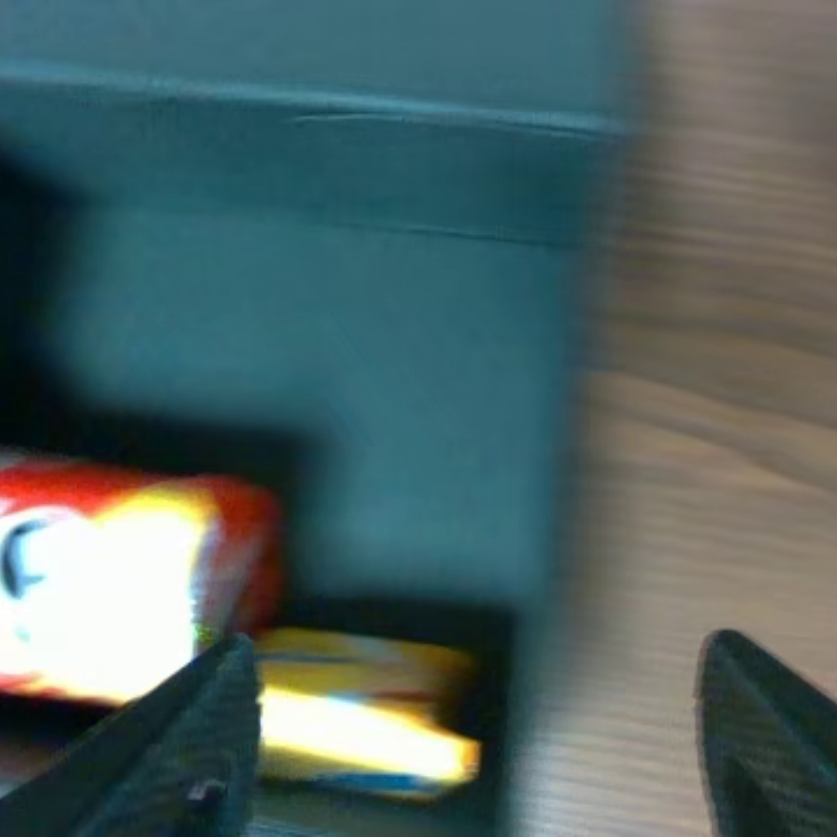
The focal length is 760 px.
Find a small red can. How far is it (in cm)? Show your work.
Location: (24, 573)
Opposite edges: (20, 693), (50, 460)
Apparent size = sqrt((50 - 20)**2 + (693 - 460)**2) = 235 px
Physical size ~ 6.3 cm
Distance from the camera = focal length * physical size / apparent size = 760 * 6.3 / 235 = 20.4 cm
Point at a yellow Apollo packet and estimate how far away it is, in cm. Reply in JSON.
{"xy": [361, 689], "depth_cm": 20.1}
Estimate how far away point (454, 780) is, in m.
0.196
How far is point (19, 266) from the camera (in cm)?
26.7
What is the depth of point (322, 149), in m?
0.217
